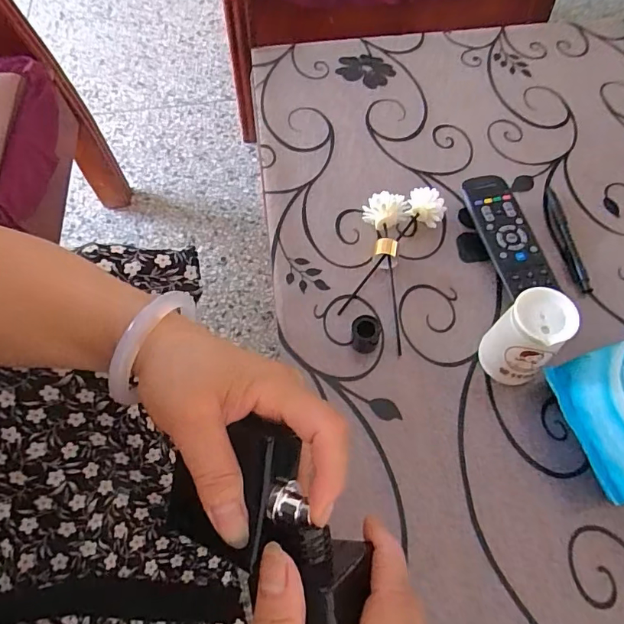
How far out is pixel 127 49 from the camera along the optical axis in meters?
1.351

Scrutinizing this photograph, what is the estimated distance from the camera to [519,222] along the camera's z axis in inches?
17.97

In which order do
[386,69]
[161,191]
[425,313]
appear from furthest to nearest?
[161,191] > [386,69] > [425,313]

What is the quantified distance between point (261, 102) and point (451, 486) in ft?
1.616

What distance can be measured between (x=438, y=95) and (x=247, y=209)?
54.7 cm

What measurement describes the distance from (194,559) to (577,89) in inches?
27.77

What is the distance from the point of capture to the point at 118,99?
4.038 feet

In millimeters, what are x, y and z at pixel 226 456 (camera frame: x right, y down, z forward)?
(-39, 67, 213)

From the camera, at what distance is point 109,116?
3.931 feet

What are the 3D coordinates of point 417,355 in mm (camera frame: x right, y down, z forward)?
(94, 38, 412)

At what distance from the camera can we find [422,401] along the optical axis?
0.389m

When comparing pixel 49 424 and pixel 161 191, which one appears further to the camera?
pixel 161 191

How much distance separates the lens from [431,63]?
63.1 cm

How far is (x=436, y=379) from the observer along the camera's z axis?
1.313ft

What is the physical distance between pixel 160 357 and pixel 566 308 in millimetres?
287

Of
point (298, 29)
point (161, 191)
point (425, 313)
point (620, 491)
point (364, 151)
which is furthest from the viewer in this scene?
point (161, 191)

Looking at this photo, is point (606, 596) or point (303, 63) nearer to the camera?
point (606, 596)

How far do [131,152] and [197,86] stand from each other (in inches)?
11.53

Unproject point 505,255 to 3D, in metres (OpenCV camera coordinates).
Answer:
(0.184, -0.053, 0.440)

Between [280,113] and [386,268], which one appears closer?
[386,268]

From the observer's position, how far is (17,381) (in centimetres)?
32.3

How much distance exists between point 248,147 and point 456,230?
0.788m

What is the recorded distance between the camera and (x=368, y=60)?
639 millimetres
